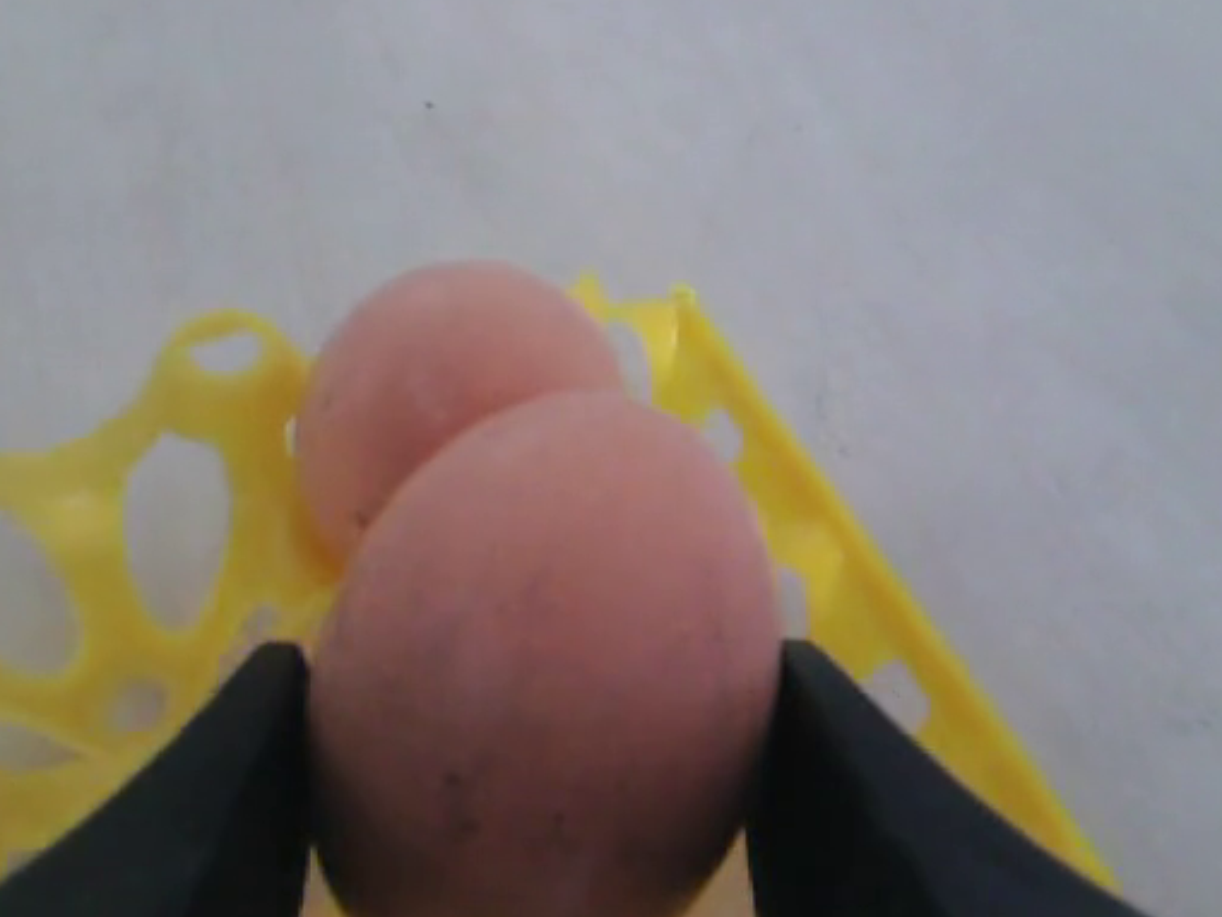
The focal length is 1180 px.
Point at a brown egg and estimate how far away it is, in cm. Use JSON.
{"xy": [542, 679], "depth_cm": 9.4}
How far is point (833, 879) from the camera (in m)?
0.095
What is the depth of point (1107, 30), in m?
0.322
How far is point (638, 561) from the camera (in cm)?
9.9
